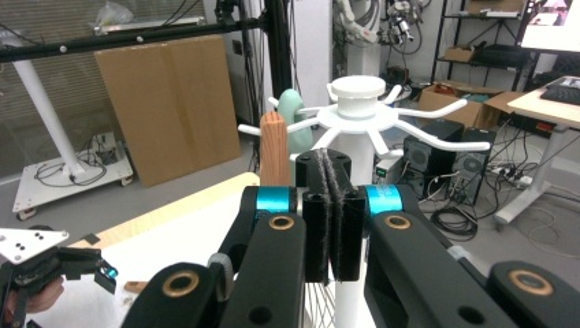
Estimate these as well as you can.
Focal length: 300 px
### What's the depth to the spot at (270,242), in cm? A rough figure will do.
6 cm.

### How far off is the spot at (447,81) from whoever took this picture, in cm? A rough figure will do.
271 cm.

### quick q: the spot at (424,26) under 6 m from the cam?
Yes.

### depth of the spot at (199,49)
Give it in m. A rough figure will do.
1.86 m.

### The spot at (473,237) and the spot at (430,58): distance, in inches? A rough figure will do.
86 in.

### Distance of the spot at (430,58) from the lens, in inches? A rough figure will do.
118 in.

